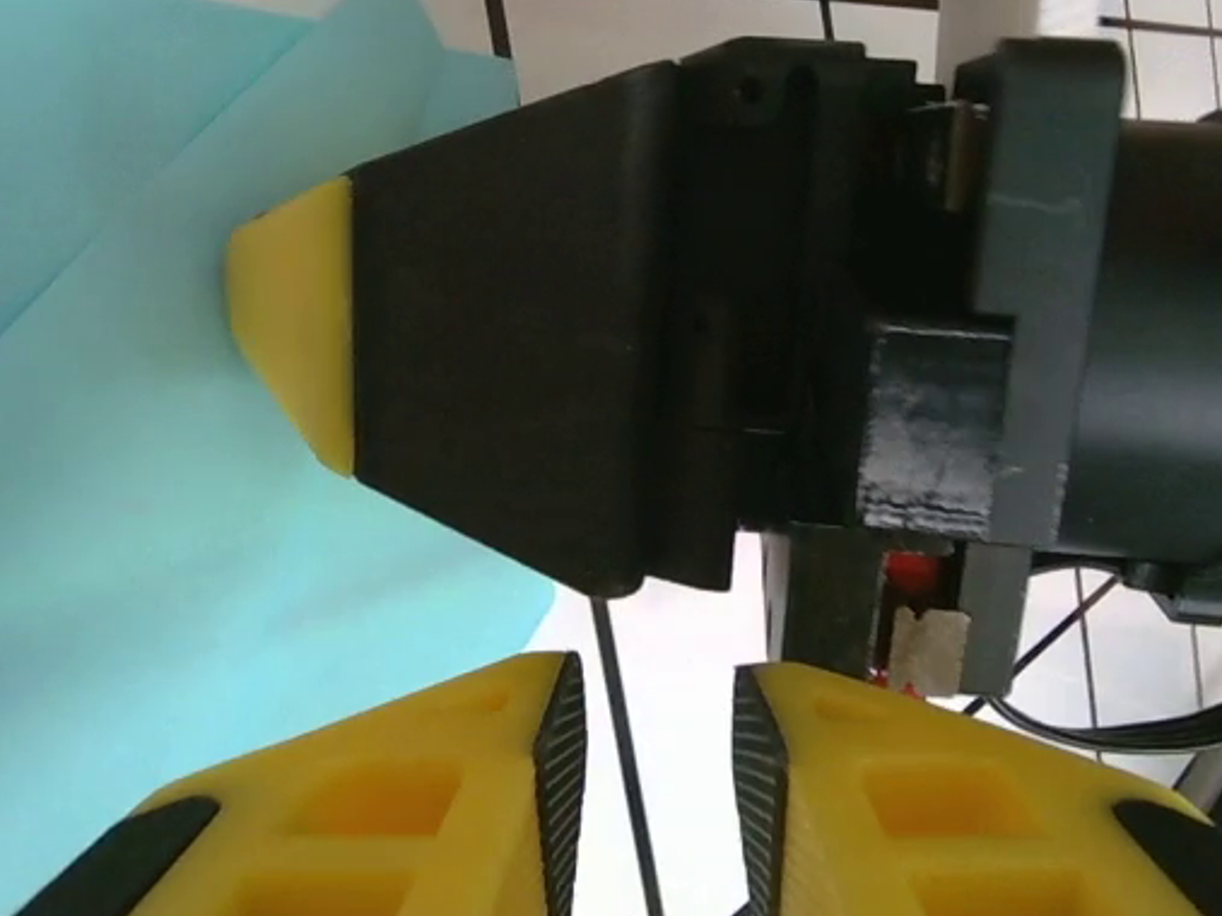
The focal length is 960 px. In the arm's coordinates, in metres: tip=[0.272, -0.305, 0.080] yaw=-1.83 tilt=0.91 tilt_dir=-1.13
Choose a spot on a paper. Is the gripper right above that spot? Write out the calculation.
Paper: at (160, 596)
Where the gripper would land: (333, 599)
Offset right in the image ≈ -0.025 m
Offset up in the image ≈ 0.003 m
Image right, in the arm's axes = (cos(yaw), sin(yaw)) = (cos(-1.83), sin(-1.83)) = (-0.256, -0.967)
Image up, in the arm's axes = (-sin(yaw), cos(yaw)) = (0.967, -0.256)
Move = offset right × image right + offset up × image up = -0.025 × (-0.256, -0.967) + 0.003 × (0.967, -0.256) = (0.009, 0.023) m
Goal = tip + move = (0.272, -0.305) + (0.009, 0.023) = (0.281, -0.282) m
Distance to move = √(0.009² + 0.023²) = 0.025 m
Lined up (within 0.02 m)? 0.025 ≥ 0.02, so no
